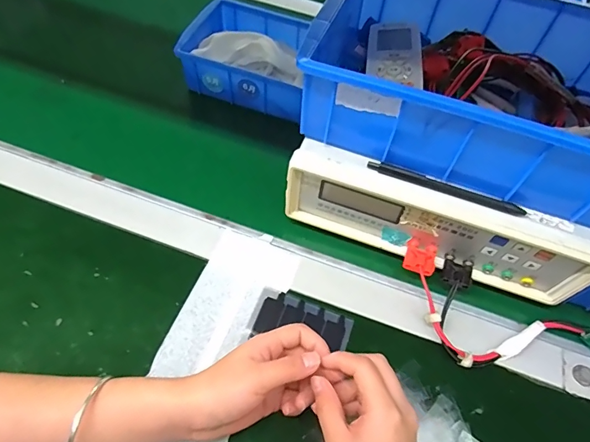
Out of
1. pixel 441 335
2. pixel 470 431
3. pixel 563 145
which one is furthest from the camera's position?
pixel 441 335

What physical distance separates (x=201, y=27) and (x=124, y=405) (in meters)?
0.455

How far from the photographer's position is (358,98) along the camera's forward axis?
32.8 cm

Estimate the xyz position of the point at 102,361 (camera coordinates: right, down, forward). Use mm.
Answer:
(-172, 126, 364)

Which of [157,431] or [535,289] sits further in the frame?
[535,289]

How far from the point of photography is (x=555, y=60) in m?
0.421

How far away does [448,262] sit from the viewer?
1.321ft

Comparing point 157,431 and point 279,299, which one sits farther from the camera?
point 279,299

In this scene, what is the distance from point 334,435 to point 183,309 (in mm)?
185

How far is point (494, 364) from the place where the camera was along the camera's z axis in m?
0.382

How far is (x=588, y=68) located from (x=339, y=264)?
32.4cm

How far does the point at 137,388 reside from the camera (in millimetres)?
304

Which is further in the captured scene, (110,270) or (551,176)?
(110,270)

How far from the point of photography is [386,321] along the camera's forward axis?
39.9 centimetres

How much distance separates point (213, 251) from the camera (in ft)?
1.402

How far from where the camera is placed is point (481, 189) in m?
0.354

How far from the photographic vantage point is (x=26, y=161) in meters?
0.472

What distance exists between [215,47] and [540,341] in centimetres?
49.8

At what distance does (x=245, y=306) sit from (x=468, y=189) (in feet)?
0.761

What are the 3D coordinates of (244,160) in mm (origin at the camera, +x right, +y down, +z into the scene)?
(-69, -83, 556)

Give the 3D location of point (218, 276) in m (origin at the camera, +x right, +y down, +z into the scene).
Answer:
(-0.078, 0.056, 0.412)

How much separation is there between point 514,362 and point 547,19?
0.333 metres

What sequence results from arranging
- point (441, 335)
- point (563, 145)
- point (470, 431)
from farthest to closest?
1. point (441, 335)
2. point (470, 431)
3. point (563, 145)
